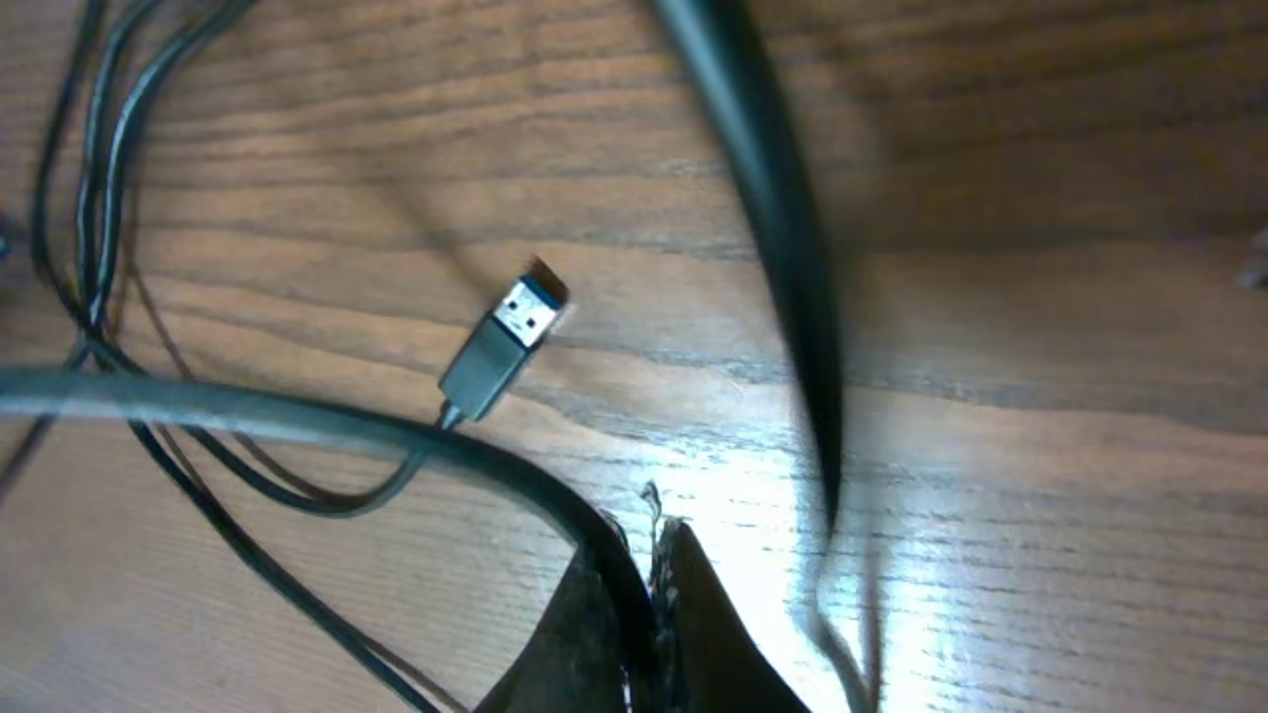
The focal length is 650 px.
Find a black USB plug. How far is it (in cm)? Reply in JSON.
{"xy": [508, 335], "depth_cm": 15.6}
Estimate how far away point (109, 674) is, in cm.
29.2
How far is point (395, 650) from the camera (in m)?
0.21
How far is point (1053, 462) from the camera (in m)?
0.12
